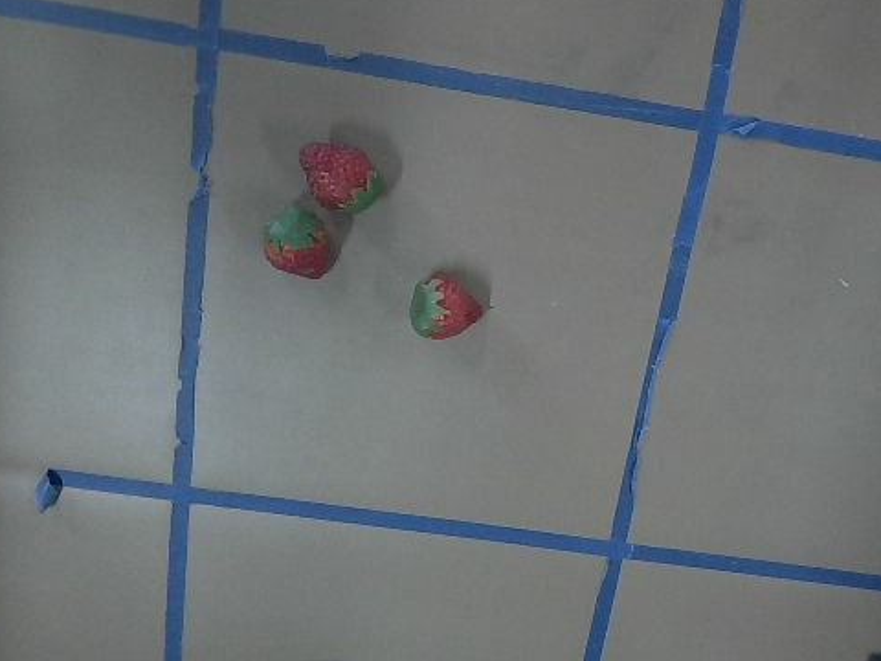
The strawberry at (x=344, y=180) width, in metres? 0.033 m
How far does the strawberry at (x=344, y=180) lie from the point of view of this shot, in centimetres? 39.1 cm
